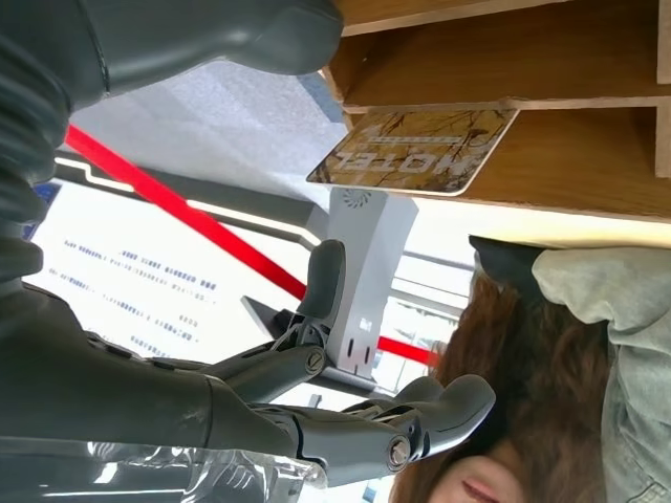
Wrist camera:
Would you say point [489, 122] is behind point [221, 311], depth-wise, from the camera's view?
No

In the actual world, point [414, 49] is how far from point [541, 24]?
41 millimetres

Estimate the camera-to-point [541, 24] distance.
126 millimetres

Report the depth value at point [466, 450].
568 millimetres

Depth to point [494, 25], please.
136 millimetres

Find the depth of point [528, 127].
144 millimetres

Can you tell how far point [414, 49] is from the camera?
151 millimetres

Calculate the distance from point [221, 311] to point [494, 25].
2860 millimetres

